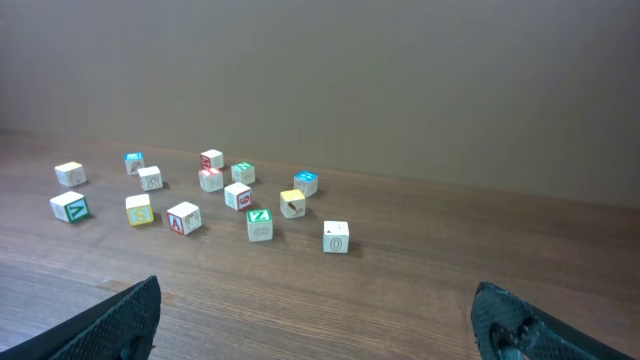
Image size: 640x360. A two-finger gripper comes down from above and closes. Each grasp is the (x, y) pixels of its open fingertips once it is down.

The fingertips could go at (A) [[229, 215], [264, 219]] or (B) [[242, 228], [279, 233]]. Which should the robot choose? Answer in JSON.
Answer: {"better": "B", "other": "misses"}

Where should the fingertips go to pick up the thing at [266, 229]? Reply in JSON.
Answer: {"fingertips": [[240, 232], [279, 229]]}

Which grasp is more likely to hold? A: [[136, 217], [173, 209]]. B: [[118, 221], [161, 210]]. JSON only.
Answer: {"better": "B", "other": "finger_hits_object"}

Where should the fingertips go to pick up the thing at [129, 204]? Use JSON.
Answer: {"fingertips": [[120, 218], [160, 211]]}

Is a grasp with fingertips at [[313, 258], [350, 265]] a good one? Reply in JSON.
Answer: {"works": false, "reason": "misses"}

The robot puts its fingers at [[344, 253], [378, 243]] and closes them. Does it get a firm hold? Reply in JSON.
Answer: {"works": false, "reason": "finger_hits_object"}

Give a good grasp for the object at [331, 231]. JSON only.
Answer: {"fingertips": [[315, 242], [355, 244]]}

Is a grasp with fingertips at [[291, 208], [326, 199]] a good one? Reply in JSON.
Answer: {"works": false, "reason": "finger_hits_object"}

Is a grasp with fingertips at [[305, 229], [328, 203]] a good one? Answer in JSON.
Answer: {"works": false, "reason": "misses"}

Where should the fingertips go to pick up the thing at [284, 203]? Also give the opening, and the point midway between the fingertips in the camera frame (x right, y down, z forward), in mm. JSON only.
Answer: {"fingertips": [[275, 212], [308, 206]], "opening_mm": 52, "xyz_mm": [-36, 45, 485]}

